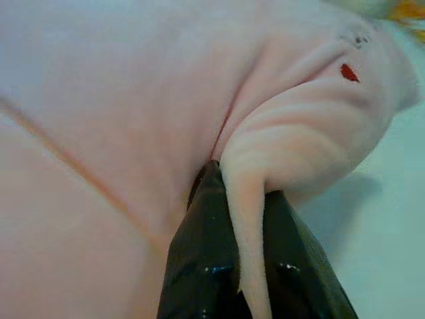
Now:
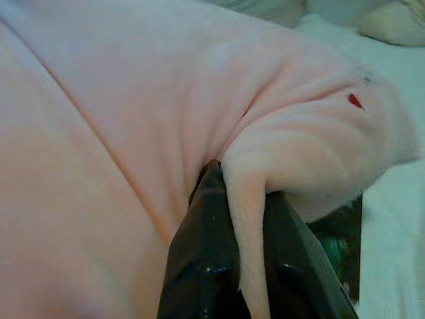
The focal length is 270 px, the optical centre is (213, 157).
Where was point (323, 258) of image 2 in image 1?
on the gripper
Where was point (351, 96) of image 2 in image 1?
moved
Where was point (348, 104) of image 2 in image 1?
moved
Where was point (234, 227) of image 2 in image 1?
on the gripper
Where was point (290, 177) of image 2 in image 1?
moved
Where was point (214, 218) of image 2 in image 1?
on the gripper
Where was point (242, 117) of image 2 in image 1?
moved
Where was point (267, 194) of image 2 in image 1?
on the gripper
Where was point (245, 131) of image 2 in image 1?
moved
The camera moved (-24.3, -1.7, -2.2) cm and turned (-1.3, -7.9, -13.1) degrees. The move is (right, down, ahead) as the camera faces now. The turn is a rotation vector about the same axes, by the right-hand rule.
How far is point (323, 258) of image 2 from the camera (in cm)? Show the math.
Match in image 1: it moves with the camera, so can't triangulate
Depth by eye ≈ 5.9 cm
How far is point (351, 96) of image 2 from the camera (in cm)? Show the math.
Match in image 1: it moved, so can't triangulate
Depth by eye ≈ 11.2 cm
